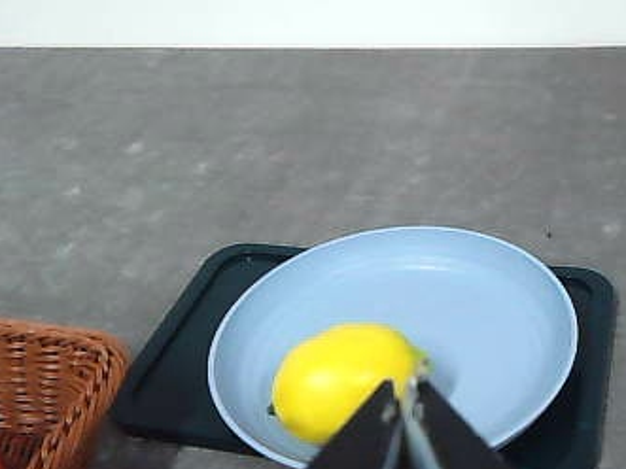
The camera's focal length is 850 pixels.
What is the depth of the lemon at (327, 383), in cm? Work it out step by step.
Real size ≈ 7.3 cm
Endpoints: (274, 416), (403, 336)
Size in the image = √((403 − 274)² + (416 − 336)²) = 152 px
Depth = focal length × real size ÷ size in the image = 850 × 7.3 ÷ 152 = 40.8 cm
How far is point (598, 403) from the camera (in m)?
0.441
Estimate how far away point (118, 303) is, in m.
0.560
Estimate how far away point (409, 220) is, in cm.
59.9
